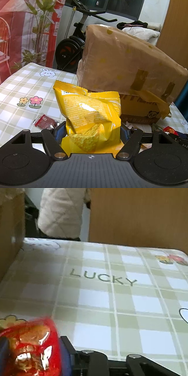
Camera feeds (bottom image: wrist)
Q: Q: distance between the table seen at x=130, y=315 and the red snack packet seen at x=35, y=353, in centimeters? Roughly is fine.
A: Around 15 centimeters.
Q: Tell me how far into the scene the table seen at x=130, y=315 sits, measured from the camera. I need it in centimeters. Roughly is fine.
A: Around 26 centimeters.
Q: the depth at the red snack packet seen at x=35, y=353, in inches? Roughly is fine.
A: Around 5 inches.
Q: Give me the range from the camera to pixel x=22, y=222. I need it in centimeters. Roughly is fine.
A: Around 37 centimeters.
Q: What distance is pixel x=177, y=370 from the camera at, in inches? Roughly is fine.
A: Around 8 inches.
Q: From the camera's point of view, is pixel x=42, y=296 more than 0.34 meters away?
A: No.
